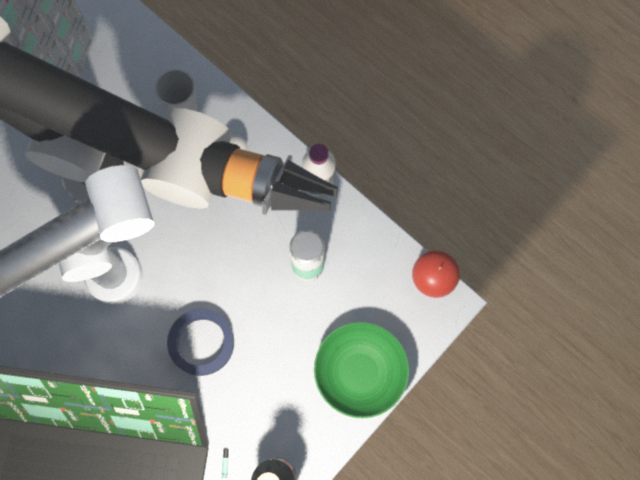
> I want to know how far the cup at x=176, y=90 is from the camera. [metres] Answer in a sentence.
Seen from the camera, the cup at x=176, y=90 lies at a depth of 1.306 m.
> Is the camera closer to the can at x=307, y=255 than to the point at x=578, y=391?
yes
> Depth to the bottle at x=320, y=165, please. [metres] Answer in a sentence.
The distance from the camera to the bottle at x=320, y=165 is 1.174 m.
